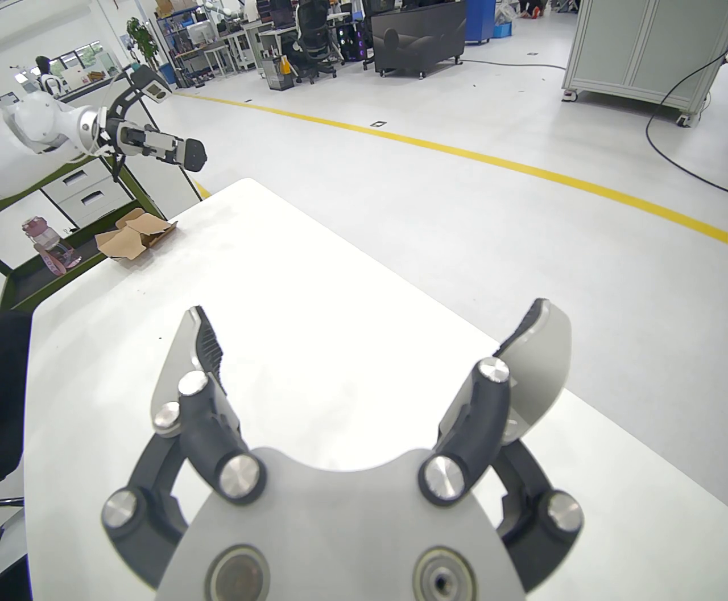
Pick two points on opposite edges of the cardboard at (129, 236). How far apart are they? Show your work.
True span ≈ 13.5 cm
Edges: (104, 254), (158, 217)
Span in the image = √((158 - 104)² + (254 - 217)²) = 65 px
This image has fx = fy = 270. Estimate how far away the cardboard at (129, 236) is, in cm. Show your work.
Depth = focal length × true span / span in the image = 270 × 13.5 / 65 = 56.1 cm
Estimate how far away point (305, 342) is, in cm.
37.0
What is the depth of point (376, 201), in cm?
163.0
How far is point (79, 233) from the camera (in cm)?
94.2
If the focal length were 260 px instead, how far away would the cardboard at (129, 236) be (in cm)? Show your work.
Depth = focal length × true span / span in the image = 260 × 13.5 / 65 = 54.0 cm
